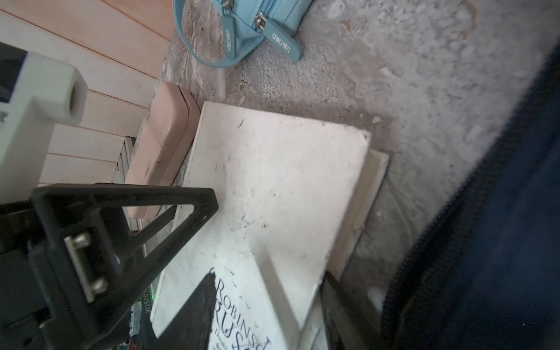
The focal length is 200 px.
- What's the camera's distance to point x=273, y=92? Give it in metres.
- ~0.143 m
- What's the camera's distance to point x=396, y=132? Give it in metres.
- ~0.088 m
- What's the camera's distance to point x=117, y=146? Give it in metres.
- ~0.434 m
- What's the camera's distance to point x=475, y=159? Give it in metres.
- ~0.071 m
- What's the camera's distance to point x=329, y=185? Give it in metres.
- ~0.085 m
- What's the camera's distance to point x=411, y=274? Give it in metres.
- ~0.079 m
